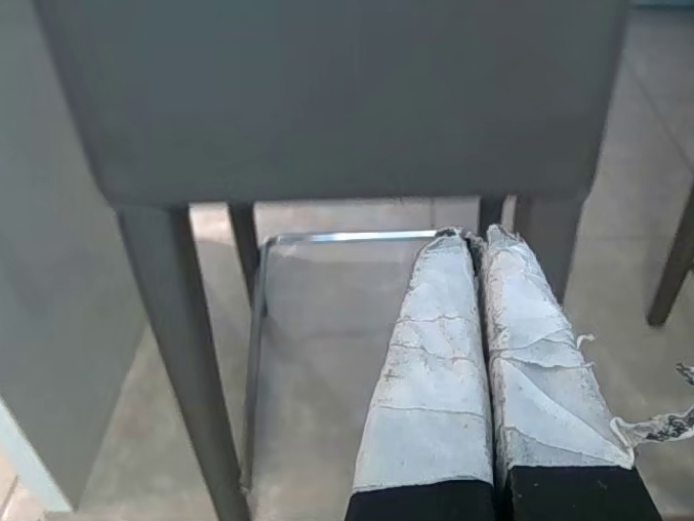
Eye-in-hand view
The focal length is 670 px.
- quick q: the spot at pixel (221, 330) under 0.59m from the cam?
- no
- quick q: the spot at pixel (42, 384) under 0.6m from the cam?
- no
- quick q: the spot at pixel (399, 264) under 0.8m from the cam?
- no
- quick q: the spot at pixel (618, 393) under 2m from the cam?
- yes
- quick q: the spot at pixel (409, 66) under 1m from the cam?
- yes
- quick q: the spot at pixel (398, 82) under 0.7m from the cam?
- yes
